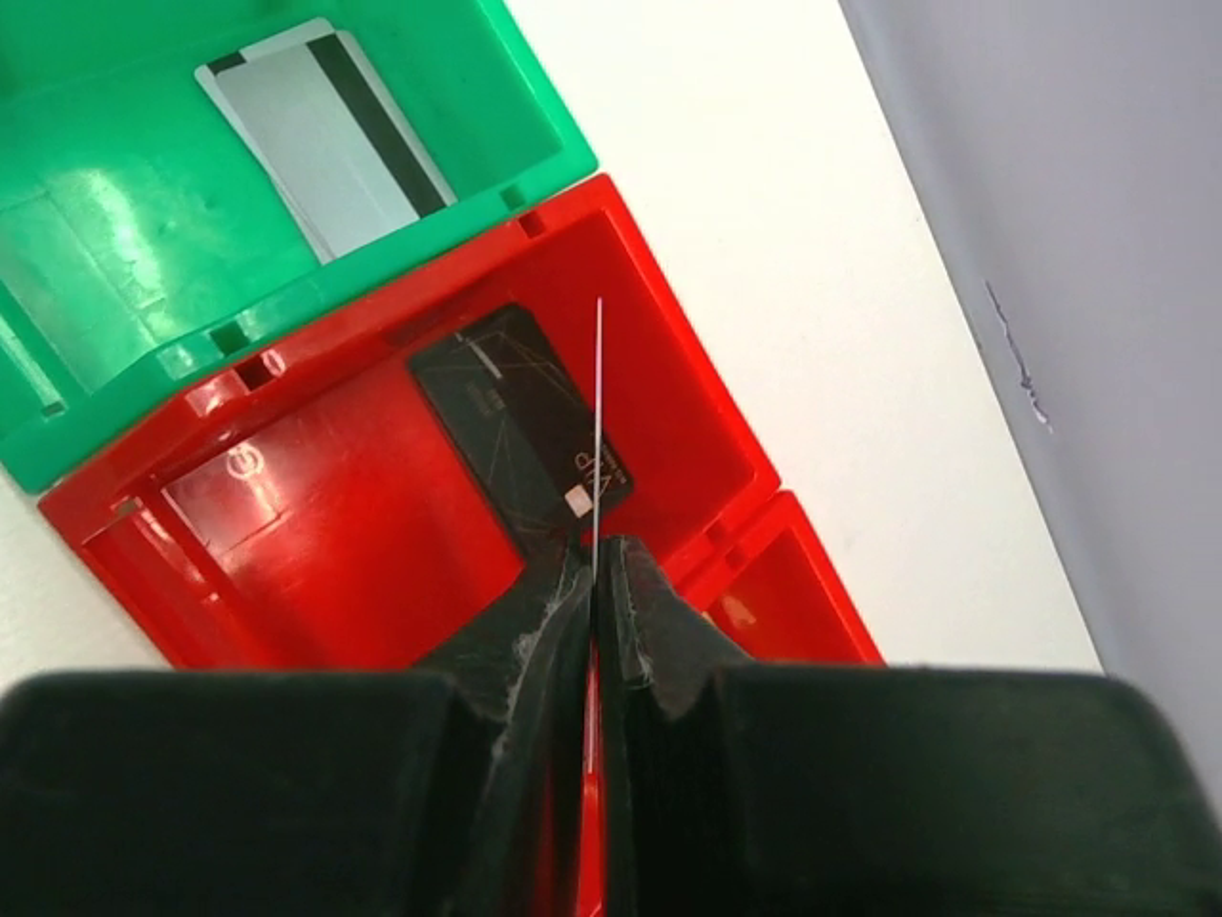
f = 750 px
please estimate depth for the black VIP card around 28.9cm
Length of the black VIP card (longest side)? around 8.9cm
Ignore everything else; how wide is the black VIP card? around 5.3cm
